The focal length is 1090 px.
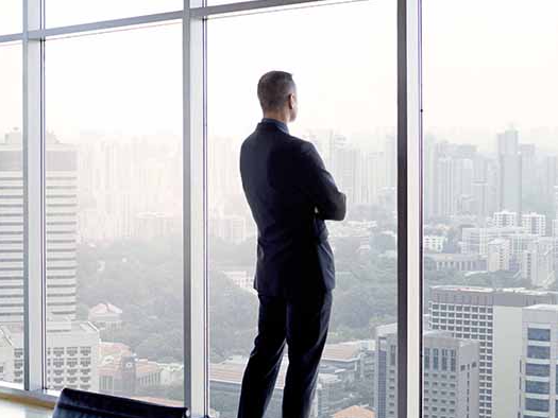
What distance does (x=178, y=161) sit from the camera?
20.5ft

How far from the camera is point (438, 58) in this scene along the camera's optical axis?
5.23 m

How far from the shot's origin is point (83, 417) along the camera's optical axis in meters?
3.08

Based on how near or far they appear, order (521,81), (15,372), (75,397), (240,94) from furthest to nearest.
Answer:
(15,372), (240,94), (521,81), (75,397)

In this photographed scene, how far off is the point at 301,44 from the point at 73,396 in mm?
3014

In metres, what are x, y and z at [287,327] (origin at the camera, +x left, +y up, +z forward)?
(-0.04, -0.54, 4.96)

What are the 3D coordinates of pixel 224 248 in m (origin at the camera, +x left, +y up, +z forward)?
(0.30, -0.22, 6.06)

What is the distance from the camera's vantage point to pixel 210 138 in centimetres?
610

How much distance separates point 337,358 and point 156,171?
5.34 ft

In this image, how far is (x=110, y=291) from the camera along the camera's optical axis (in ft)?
21.7

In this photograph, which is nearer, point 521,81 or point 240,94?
point 521,81

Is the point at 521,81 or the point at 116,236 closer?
the point at 521,81

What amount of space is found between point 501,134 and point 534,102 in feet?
0.66

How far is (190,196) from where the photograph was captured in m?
6.09

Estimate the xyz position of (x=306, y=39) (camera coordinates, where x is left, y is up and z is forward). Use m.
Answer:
(-0.14, 0.88, 5.68)

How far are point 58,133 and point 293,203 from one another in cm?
255

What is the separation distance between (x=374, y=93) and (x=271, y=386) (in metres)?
1.52

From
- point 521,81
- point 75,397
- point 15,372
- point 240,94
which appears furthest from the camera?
point 15,372

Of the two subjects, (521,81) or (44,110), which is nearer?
(521,81)

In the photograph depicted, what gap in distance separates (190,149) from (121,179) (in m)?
0.67

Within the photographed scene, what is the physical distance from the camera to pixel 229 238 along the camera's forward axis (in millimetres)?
6048

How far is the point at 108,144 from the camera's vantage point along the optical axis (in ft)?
21.7

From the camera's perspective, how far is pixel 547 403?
491 centimetres
